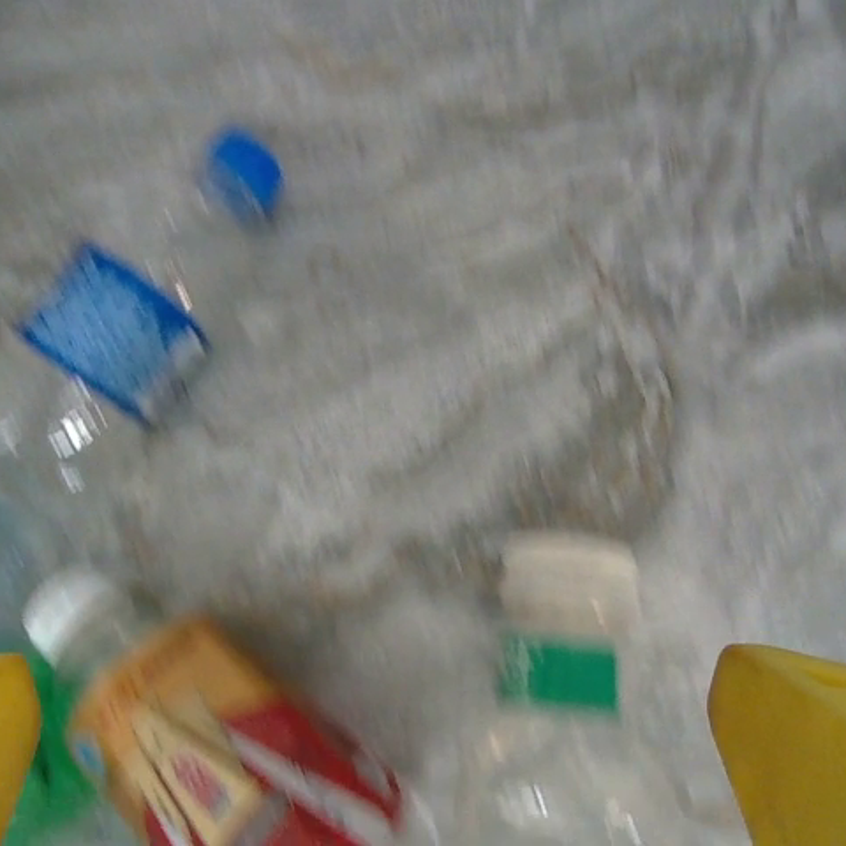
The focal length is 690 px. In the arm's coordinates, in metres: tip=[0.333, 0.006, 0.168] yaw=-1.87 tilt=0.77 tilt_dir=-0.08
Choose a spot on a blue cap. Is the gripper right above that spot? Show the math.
Blue cap: pixel (242, 168)
Spot straight below the gripper: (463, 655)
Offset right in the picture ≈ -0.069 m
Offset up in the picture ≈ 0.176 m
Picture right, in the arm's axes = (cos(yaw), sin(yaw)) = (cos(-1.87), sin(-1.87)) = (-0.295, -0.956)
Picture up, in the arm's axes = (-sin(yaw), cos(yaw)) = (0.956, -0.295)
Move = offset right × picture right + offset up × picture up = -0.069 × (-0.295, -0.956) + 0.176 × (0.956, -0.295) = (0.189, 0.014) m
Target = tip + move = (0.333, 0.006) + (0.189, 0.014) = (0.522, 0.020) m
Distance to move = √(0.189² + 0.014²) = 0.190 m
Lined up (within 0.02 m)? 0.190 ≥ 0.02, so no
